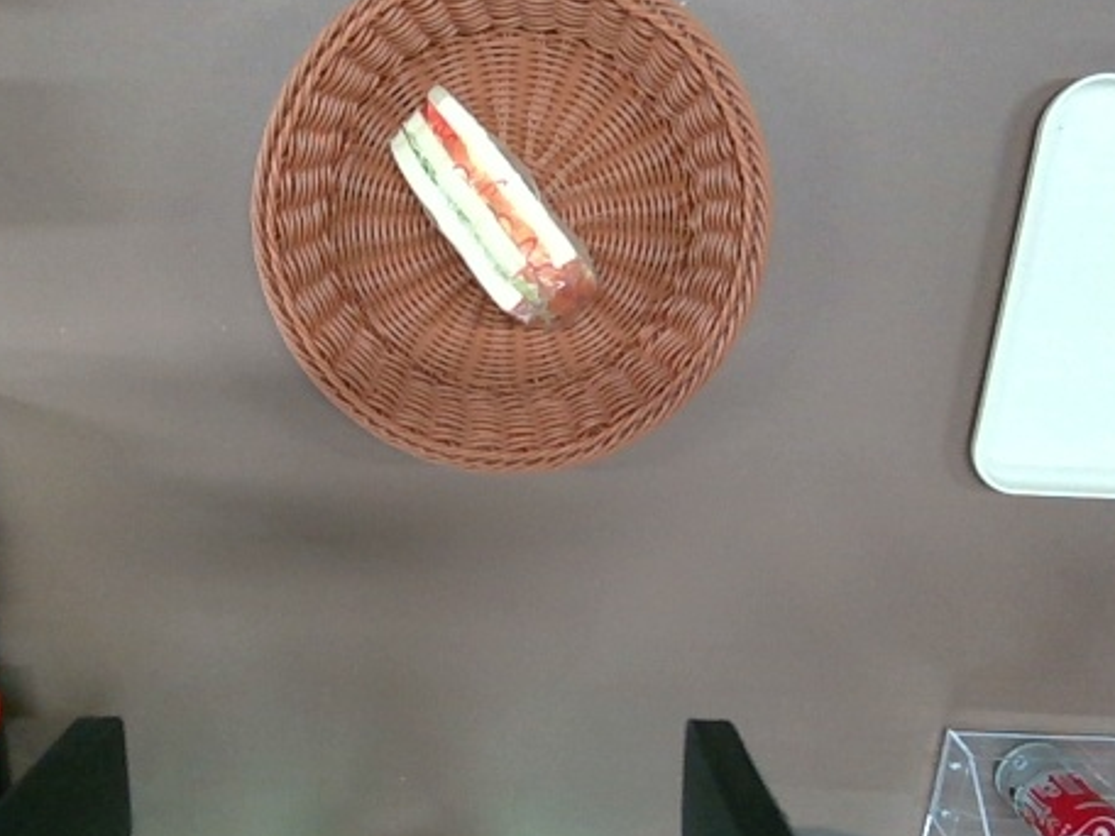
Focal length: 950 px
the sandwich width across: 5.2 cm
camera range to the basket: 58.6 cm
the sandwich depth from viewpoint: 49.1 cm
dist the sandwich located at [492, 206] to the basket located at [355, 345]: 14.2 cm
